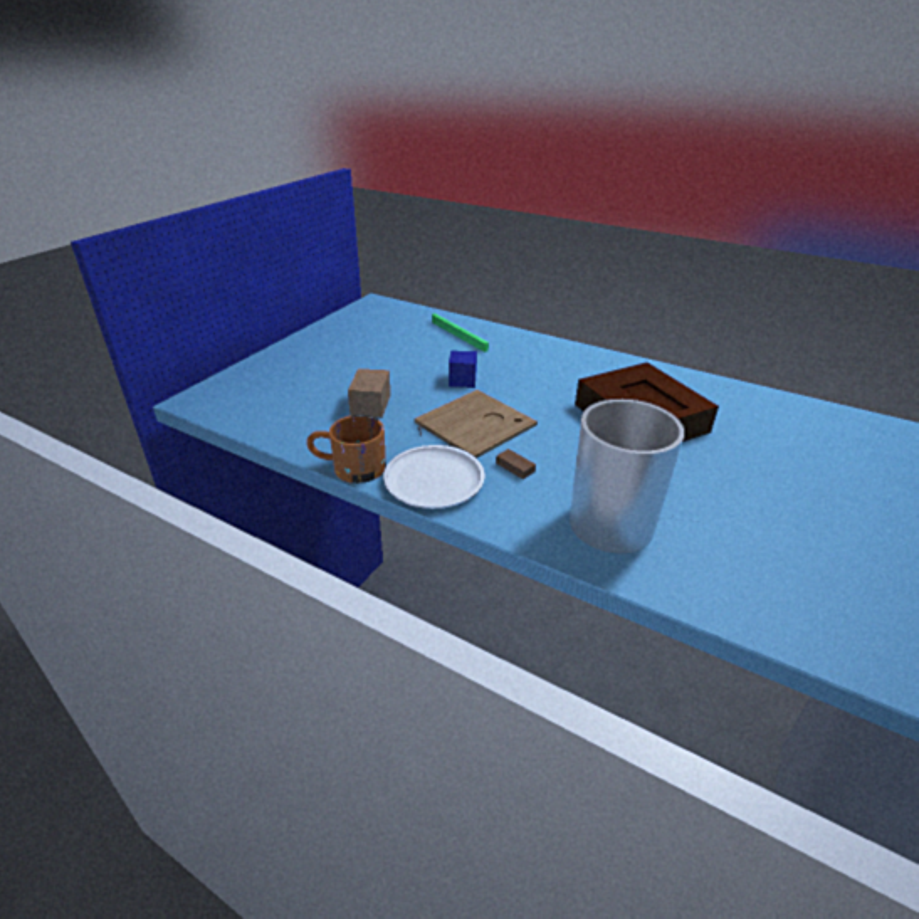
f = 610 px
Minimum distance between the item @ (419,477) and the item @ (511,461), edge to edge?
2.7 centimetres
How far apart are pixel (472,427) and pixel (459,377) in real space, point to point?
14.0 centimetres
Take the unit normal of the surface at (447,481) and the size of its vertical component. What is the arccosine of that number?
0°
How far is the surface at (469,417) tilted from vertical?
90°
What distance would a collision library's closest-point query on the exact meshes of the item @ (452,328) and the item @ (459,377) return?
9.2 centimetres
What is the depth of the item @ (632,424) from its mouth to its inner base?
13.9 centimetres
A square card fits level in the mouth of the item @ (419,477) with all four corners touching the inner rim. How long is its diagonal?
12.6 centimetres
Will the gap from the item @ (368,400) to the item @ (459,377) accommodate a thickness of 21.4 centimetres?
no
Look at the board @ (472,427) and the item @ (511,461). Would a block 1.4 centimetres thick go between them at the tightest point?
yes
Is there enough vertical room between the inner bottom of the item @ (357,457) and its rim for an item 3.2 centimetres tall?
yes
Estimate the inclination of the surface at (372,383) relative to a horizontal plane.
2°
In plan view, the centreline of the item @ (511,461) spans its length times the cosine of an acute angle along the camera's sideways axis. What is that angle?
46°
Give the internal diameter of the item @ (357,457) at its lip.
6.6 centimetres
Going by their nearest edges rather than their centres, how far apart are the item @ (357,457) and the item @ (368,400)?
9.4 centimetres
